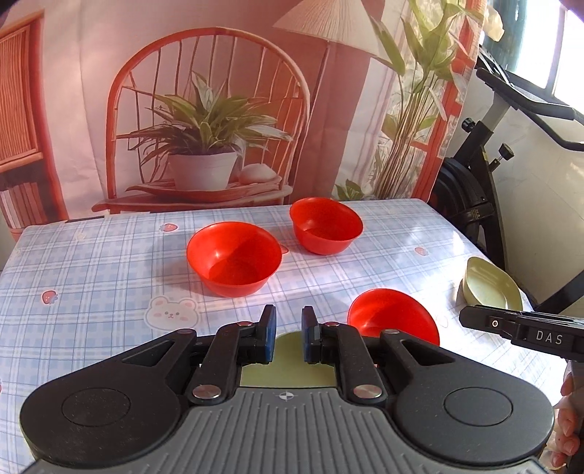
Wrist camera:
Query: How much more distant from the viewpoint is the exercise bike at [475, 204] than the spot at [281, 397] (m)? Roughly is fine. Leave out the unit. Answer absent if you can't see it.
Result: 0.69
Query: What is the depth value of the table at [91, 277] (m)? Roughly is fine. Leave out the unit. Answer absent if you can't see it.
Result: 0.31
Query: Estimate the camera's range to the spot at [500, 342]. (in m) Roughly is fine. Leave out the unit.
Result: 0.33
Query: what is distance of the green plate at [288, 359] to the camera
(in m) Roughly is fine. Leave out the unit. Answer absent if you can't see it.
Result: 0.26
